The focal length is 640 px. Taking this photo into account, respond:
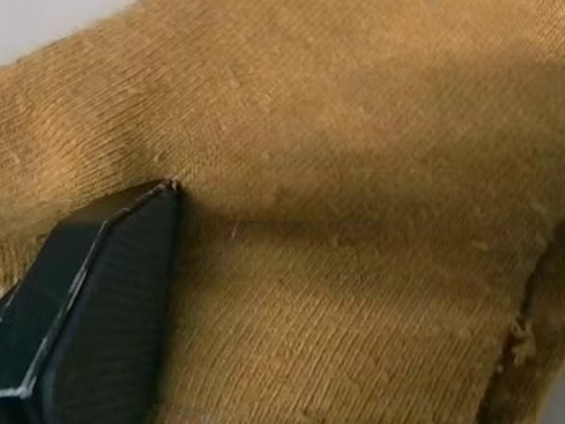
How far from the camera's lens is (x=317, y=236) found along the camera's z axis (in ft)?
0.300

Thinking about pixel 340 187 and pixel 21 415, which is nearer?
pixel 21 415

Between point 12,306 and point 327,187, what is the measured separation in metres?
0.043

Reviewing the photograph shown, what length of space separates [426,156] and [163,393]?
48 mm

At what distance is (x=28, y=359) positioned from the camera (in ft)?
0.207

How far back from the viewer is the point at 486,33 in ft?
0.302

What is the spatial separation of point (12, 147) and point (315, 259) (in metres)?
0.047

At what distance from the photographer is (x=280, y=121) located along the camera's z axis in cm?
9.4

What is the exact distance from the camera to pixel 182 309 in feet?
0.307

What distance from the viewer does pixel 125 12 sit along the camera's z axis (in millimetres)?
107

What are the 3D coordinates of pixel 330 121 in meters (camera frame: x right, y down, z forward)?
(0.007, -0.013, 0.093)

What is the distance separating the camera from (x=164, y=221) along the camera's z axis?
0.091 meters

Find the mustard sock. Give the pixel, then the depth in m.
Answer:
[345, 127], 0.092 m

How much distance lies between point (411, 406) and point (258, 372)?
20mm

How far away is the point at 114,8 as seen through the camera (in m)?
0.111

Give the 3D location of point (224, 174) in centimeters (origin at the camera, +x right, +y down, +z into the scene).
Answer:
(-0.8, -0.6, 9.5)

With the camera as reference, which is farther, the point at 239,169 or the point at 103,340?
the point at 239,169

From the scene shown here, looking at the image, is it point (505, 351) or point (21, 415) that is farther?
point (505, 351)
